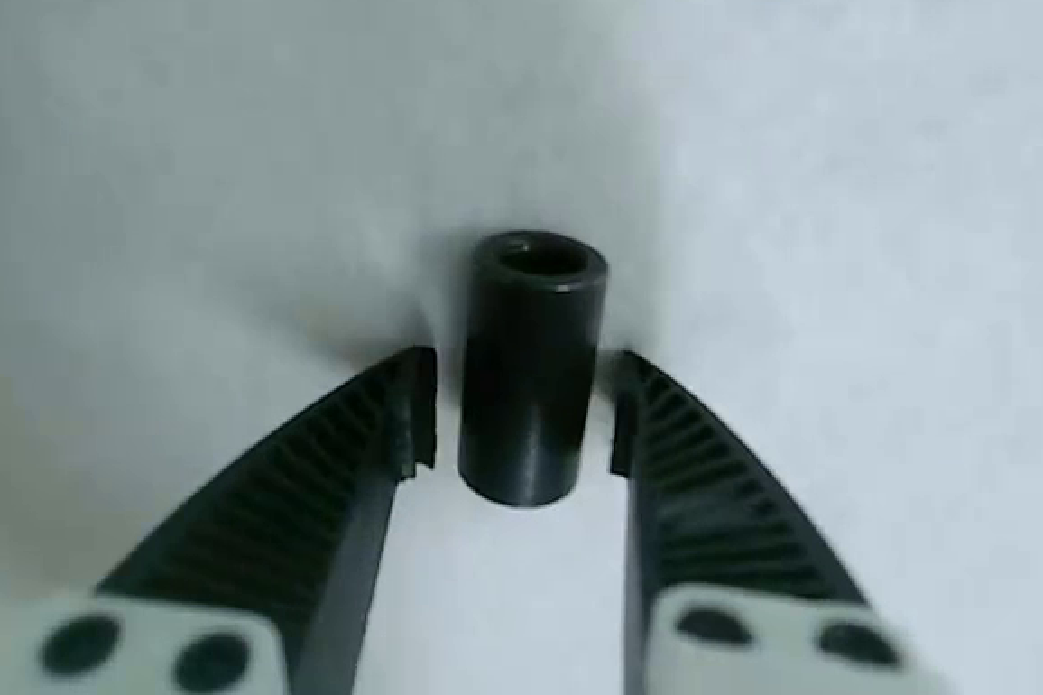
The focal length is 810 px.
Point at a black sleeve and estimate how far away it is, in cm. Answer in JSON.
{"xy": [533, 370], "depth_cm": 12.2}
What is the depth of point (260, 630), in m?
0.075
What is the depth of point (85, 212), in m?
0.133
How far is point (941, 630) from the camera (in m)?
0.166
